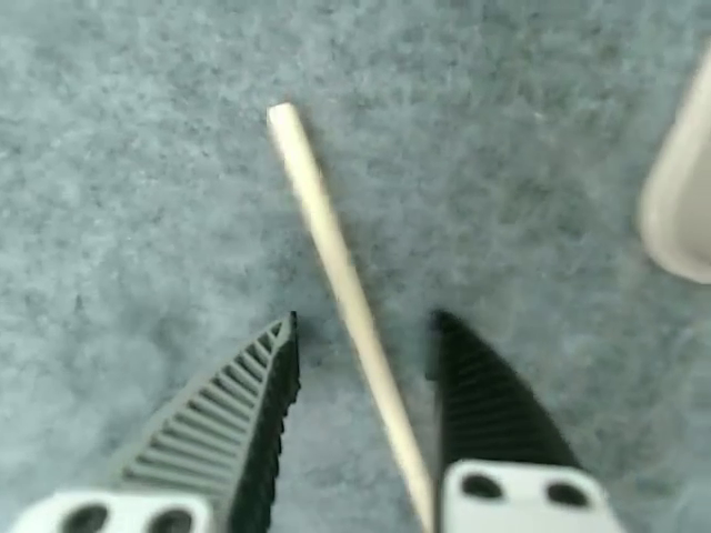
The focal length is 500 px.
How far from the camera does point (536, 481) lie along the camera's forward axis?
0.248 feet

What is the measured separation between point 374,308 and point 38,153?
8.1 cm

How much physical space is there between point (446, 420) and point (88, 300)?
0.083 meters

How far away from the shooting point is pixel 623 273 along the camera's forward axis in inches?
4.71

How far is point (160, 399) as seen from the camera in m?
0.119

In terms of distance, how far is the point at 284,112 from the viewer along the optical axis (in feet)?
0.354

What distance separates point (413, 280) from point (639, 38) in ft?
0.238

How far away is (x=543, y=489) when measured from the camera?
7.5 cm

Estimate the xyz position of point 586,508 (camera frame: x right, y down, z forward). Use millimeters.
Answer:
(34, 35, 73)

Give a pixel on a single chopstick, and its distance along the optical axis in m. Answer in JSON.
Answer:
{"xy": [322, 211], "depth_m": 0.112}

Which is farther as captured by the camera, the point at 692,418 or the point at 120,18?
the point at 692,418

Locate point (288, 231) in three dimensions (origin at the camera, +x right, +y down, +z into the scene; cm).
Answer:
(-1.5, -0.8, 11.4)

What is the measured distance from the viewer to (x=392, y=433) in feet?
0.404

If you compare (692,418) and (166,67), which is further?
(692,418)

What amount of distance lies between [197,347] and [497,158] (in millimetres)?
82

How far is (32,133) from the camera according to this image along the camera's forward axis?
10.7 cm

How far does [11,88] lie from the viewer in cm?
10.6
